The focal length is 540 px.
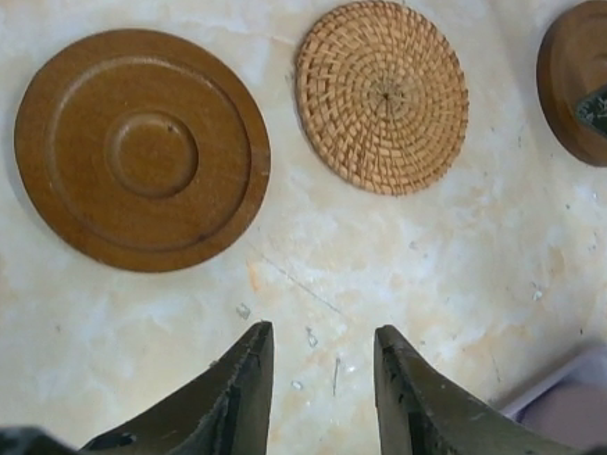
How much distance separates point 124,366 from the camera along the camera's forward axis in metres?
0.242

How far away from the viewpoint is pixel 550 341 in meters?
0.333

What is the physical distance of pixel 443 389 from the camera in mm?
95

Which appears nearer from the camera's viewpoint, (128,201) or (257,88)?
(128,201)

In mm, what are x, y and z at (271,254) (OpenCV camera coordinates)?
(-16, 14, 272)

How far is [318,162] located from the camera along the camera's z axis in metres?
0.286

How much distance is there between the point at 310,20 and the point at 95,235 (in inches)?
6.15

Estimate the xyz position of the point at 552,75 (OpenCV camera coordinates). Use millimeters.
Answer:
(155, -95, 340)

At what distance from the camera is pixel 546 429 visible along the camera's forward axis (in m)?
0.292

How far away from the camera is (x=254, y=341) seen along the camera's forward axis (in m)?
0.127

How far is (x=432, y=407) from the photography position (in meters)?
0.086

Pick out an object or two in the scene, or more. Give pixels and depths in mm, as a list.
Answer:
- woven tan coaster (382, 95): 299 mm
- dark wooden coaster (143, 147): 250 mm

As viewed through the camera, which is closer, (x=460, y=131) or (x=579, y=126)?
(x=460, y=131)

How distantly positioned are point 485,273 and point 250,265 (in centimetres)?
14.4

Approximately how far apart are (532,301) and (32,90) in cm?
29.2

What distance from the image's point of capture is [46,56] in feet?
0.801

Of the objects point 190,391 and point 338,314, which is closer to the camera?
point 190,391

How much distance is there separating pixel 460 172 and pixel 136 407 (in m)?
0.217
